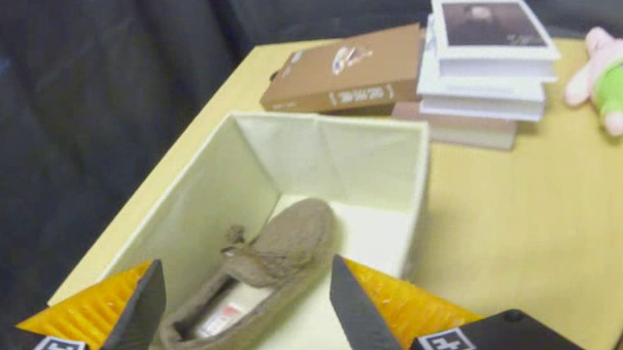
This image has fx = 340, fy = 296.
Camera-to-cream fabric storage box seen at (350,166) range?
0.326 m
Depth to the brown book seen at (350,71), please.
0.502 m
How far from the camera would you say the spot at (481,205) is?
0.366 m
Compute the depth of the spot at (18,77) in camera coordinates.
0.438 m
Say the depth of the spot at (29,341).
0.057 m
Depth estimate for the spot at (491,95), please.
0.365 m
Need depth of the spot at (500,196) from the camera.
0.364 m
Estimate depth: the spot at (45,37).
0.463 m
